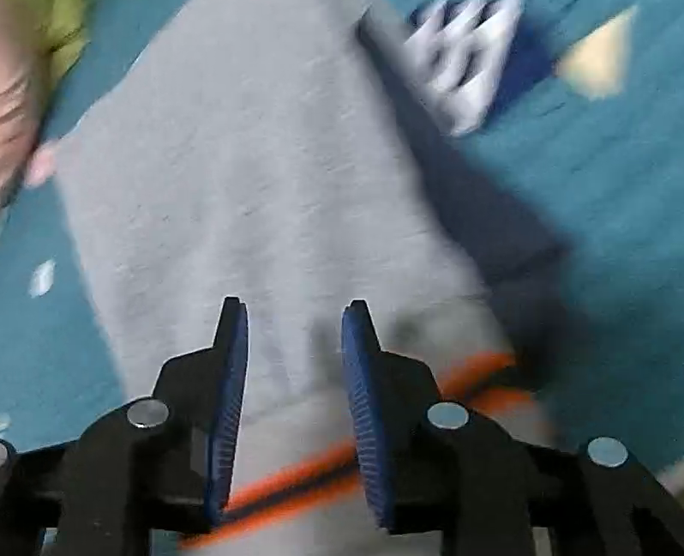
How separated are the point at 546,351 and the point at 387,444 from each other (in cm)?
11.5

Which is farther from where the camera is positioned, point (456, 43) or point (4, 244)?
point (4, 244)

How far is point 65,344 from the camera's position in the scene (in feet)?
1.471

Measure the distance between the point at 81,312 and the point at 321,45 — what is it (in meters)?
0.323

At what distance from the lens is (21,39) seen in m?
0.516

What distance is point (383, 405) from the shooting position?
84mm

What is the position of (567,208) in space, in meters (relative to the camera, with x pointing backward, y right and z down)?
(-0.173, 0.080, -0.021)

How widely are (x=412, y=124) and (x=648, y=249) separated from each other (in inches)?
4.42

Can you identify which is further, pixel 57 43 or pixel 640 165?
pixel 57 43

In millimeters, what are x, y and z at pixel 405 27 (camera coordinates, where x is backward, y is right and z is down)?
(-230, 33, -117)

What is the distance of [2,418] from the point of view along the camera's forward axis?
569 mm

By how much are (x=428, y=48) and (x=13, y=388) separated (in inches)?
23.43

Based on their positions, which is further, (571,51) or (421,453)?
(571,51)

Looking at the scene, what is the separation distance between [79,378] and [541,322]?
0.391 meters

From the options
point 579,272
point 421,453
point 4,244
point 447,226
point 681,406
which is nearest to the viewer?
point 421,453

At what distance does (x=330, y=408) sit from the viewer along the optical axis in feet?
0.615

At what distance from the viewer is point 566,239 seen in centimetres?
17.2

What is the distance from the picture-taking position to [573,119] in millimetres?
175

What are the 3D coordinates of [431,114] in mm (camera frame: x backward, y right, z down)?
(-214, 39, -68)

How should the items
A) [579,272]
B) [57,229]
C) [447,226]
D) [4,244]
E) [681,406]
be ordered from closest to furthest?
[681,406] → [579,272] → [447,226] → [57,229] → [4,244]

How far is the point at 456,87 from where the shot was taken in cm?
20.8

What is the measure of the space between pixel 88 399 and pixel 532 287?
1.203ft

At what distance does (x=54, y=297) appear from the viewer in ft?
1.578
